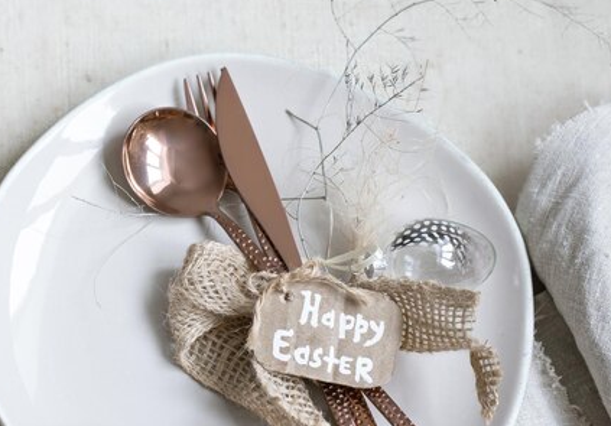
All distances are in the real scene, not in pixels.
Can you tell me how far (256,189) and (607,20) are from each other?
0.32 m

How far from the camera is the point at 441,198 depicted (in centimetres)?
69

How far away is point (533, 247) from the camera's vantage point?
71cm

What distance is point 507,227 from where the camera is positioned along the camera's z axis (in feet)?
2.26

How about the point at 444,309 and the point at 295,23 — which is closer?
the point at 444,309

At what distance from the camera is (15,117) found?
2.17 feet

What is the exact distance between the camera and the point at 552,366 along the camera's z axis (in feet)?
2.41

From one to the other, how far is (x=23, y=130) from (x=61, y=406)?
0.17 meters

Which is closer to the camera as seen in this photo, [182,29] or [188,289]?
[188,289]

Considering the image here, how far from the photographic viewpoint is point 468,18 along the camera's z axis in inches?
30.1

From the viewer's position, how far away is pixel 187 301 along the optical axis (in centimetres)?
60

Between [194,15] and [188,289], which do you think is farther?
[194,15]

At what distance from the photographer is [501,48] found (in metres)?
0.77

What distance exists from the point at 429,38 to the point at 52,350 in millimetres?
339

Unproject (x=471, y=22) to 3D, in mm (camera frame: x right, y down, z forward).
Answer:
(119, -137, 764)

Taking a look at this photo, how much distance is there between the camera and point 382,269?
0.65 meters

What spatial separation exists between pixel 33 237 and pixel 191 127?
0.38 feet

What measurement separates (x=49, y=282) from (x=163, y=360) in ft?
0.27

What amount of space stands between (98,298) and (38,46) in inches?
6.8

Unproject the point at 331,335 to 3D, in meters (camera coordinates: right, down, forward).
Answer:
(0.01, 0.07, 0.61)

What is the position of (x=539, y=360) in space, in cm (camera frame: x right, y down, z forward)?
(16, 10, 71)
